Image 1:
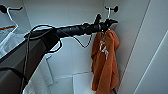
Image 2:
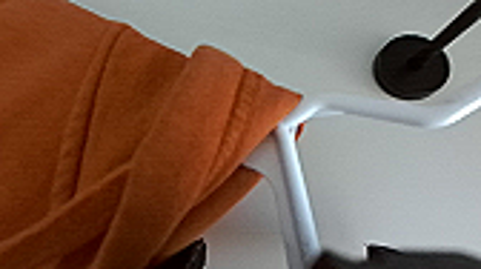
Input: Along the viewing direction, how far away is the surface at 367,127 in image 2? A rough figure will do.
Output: Approximately 165 mm
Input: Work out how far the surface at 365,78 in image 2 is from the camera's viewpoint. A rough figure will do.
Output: Approximately 175 mm
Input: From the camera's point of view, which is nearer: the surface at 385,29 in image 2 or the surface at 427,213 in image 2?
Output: The surface at 427,213 in image 2
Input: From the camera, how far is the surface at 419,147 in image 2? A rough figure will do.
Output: Approximately 161 mm
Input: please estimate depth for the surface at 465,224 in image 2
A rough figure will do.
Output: Approximately 150 mm
